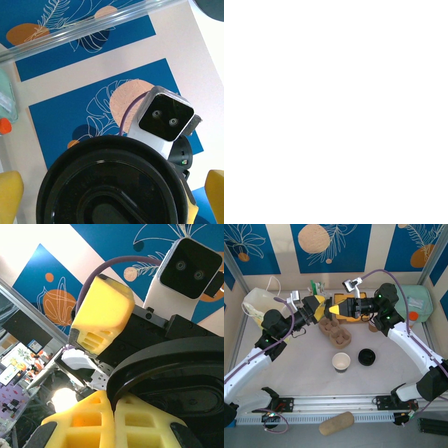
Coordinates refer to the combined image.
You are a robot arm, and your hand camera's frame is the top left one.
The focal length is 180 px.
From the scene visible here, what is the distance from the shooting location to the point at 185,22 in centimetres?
80.0

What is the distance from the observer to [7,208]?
82 millimetres

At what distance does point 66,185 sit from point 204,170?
74.8cm

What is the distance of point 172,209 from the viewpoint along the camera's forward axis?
10.0 centimetres

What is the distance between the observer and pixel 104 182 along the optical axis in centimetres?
9.8

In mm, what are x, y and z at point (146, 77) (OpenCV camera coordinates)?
(146, -146, 774)

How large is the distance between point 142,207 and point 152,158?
2.7 cm

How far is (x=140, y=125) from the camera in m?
0.18

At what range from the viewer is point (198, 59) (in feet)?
2.56

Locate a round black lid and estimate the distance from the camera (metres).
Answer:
[110,186], 0.097 metres

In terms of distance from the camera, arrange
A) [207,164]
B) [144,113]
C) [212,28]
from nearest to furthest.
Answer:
[144,113], [207,164], [212,28]

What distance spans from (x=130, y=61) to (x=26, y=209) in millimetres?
730

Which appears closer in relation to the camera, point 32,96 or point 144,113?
point 144,113

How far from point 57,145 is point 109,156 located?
682 mm

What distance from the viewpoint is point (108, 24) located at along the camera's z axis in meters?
0.79

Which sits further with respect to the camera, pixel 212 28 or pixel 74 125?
pixel 212 28

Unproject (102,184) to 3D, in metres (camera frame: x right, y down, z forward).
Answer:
(-0.005, 0.038, 0.097)

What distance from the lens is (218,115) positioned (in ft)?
2.45
